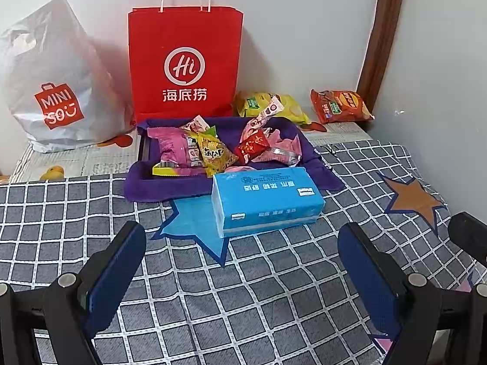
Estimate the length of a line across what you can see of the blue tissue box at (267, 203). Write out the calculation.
Real span ≈ 9.3 cm
Edge pixels: (263, 170), (271, 230)
Span in pixels = √((271 − 263)² + (230 − 170)²) = 61 px
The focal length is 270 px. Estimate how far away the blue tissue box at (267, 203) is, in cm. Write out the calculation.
Depth = focal length × real span ÷ span in pixels = 270 × 9.3 ÷ 61 = 41.2 cm
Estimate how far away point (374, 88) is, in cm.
78.2
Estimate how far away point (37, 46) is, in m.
0.327
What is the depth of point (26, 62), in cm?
34.1
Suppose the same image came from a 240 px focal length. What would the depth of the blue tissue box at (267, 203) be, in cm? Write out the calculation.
Depth = focal length × real span ÷ span in pixels = 240 × 9.3 ÷ 61 = 36.6 cm
